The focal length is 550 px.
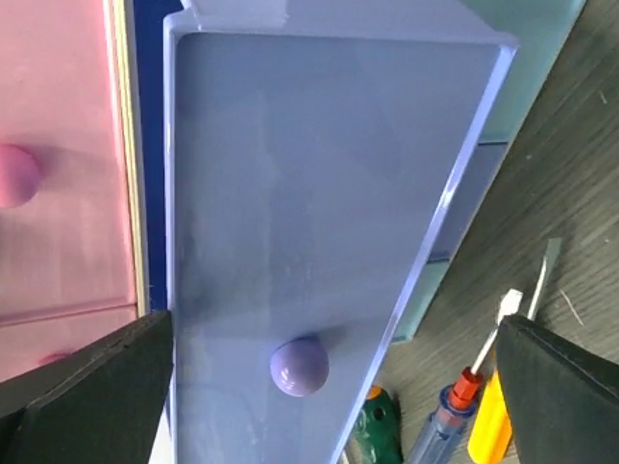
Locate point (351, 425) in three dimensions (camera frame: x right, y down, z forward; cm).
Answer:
(1.8, 8.4, 23.4)

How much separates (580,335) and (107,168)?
190mm

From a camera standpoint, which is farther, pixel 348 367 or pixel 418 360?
pixel 418 360

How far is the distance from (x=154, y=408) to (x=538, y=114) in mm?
188

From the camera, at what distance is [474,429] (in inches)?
10.40

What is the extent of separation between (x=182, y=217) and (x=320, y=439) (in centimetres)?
14.3

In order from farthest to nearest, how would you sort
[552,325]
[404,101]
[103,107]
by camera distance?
[552,325] → [103,107] → [404,101]

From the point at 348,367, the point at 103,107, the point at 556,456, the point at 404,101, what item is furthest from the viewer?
the point at 348,367

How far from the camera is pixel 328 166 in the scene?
0.442ft

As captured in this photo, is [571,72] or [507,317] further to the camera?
[571,72]

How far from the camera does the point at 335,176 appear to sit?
0.137 m

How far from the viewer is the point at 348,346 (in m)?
0.192

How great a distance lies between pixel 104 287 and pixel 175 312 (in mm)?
82

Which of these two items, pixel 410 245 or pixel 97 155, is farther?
pixel 97 155

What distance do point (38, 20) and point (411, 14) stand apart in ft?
0.332

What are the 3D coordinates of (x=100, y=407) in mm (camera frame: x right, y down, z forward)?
(-40, 33, 106)

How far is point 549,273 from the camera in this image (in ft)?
0.711

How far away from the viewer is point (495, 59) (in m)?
0.127

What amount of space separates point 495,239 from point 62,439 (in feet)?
0.711

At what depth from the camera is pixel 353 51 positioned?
116mm

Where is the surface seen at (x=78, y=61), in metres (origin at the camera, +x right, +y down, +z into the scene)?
(-0.066, -0.049, 0.165)

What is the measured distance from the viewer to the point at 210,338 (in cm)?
16.5

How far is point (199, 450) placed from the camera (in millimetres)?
208
